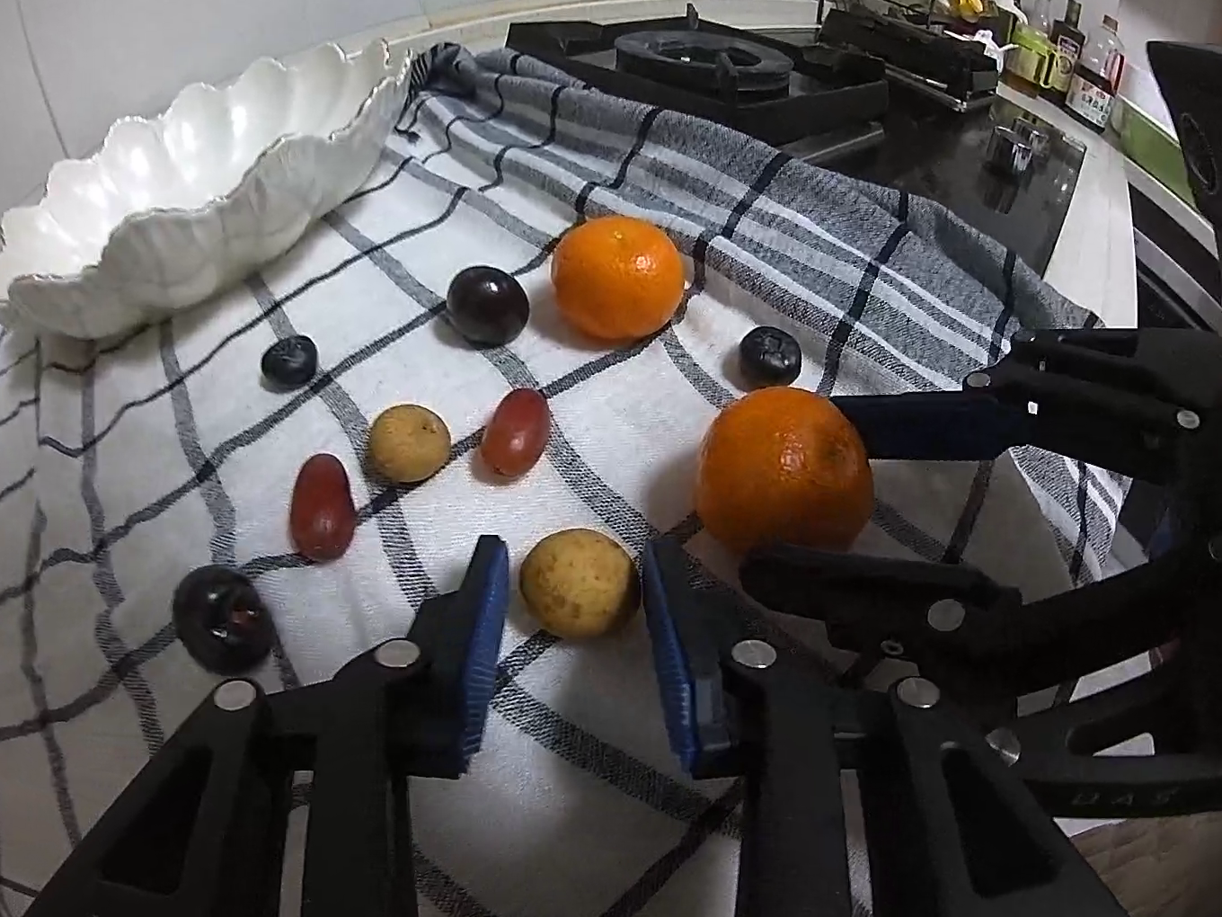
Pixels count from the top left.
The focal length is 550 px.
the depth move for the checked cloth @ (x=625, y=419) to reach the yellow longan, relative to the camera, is closer
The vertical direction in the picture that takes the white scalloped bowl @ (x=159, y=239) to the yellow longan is down.
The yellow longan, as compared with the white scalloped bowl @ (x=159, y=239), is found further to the right in the image.
